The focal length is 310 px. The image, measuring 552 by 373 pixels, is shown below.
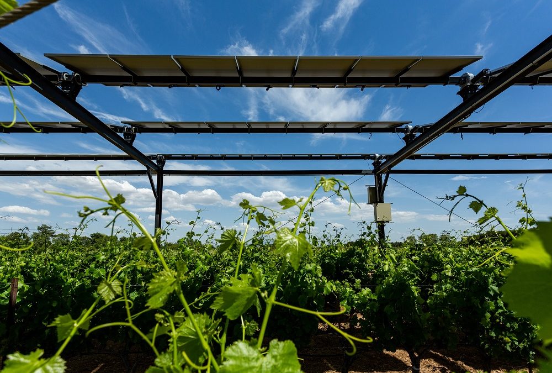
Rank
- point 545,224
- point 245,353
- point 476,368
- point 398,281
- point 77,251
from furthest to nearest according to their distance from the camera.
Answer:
point 77,251 > point 476,368 > point 398,281 > point 245,353 > point 545,224

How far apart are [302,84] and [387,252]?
294 cm

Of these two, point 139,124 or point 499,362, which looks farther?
point 139,124

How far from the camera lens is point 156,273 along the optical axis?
52 cm

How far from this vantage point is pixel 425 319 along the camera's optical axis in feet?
11.8

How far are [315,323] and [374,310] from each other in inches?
28.7

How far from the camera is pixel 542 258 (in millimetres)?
214

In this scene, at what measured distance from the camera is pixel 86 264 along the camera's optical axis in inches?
170

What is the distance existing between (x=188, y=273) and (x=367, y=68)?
12.0ft

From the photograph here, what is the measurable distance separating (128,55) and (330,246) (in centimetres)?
449

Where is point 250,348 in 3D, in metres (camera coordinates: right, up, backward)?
(-0.03, -0.21, -0.39)

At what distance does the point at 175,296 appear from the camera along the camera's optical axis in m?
3.46

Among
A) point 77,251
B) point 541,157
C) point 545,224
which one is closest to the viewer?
point 545,224

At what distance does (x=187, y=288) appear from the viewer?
11.2 feet

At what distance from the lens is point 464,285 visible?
3729 mm

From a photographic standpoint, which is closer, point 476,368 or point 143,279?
point 143,279

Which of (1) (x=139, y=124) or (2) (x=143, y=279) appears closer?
(2) (x=143, y=279)

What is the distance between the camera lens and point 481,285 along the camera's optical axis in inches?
145

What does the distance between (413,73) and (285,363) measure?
197 inches

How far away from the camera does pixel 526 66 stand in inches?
138

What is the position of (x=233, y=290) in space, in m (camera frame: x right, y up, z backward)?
(-0.07, -0.18, -0.53)

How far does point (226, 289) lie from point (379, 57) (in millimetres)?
4376

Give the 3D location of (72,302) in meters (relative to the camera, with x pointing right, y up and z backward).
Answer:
(-2.38, -1.35, -3.57)
